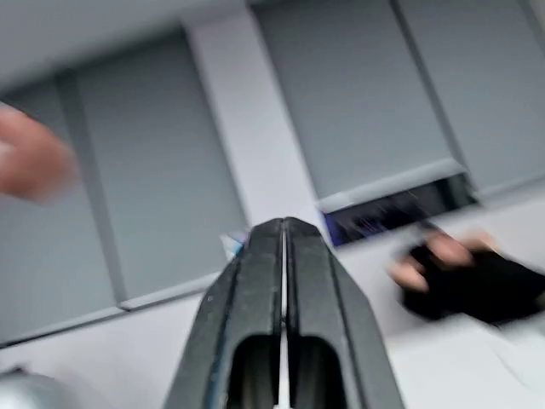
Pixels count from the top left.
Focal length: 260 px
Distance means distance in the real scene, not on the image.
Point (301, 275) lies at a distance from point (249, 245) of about 17 mm.
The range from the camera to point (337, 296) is 61 mm.
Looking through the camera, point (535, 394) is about 412 mm away.
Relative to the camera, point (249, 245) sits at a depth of 72 mm.
